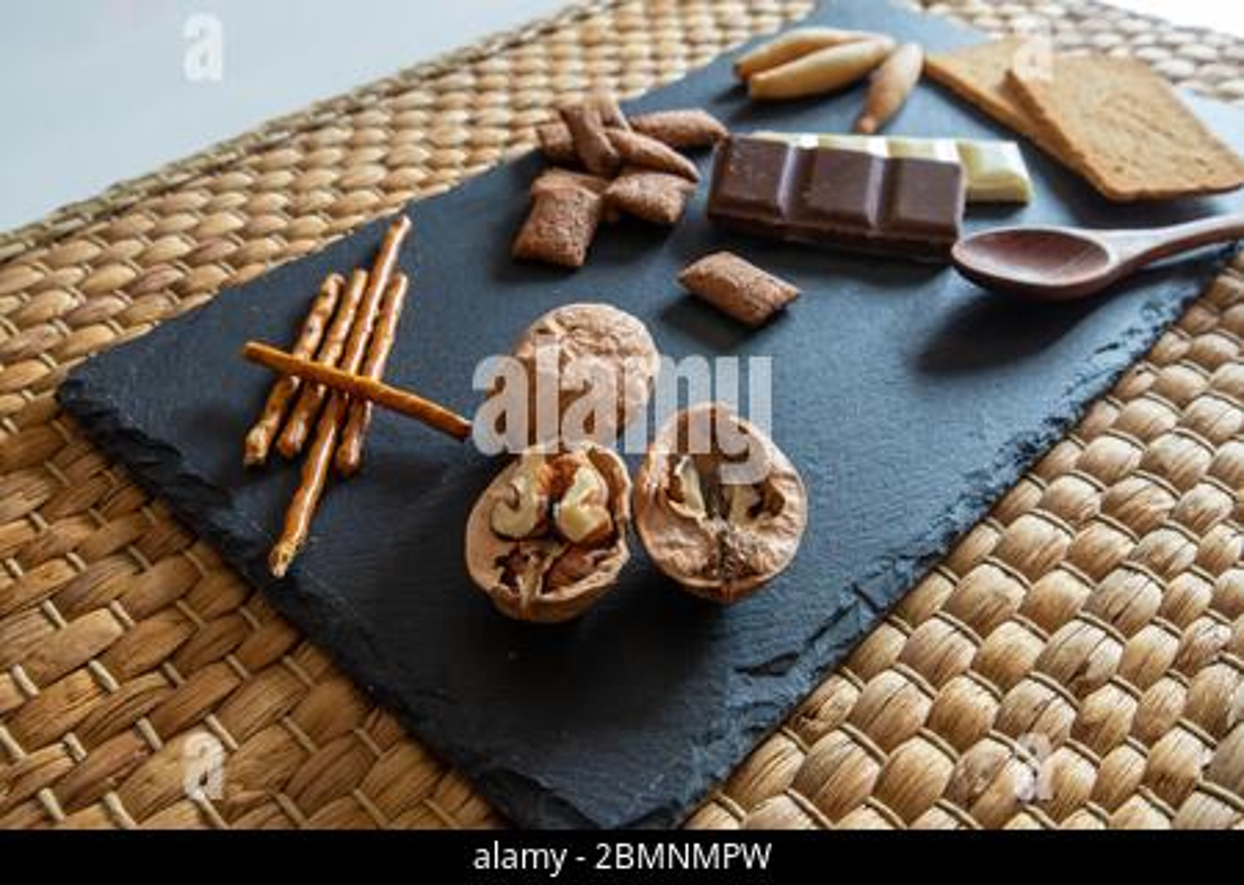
Q1. What depth would a depth sensor at the camera report for the surface at column 1159, row 626?
A1. 42.1cm

Q2. distance camera the pretzel stick located at column 335, row 410
A2. 45.2cm

Q3. distance from camera to the walnut shell located at column 717, row 510?
A3. 41.5cm

Q4. I need to know if the surface at column 938, row 336 is closer than 100cm to the camera. Reply YES or NO.
A4. YES

Q5. Let me know the depth of the milk chocolate segment located at column 839, row 197.
A5. 50.6cm

Q6. Is it the case that the surface at column 84, row 48 lies farther from the camera than the white chocolate segment located at column 968, row 153? Reply YES or NO.
A6. YES

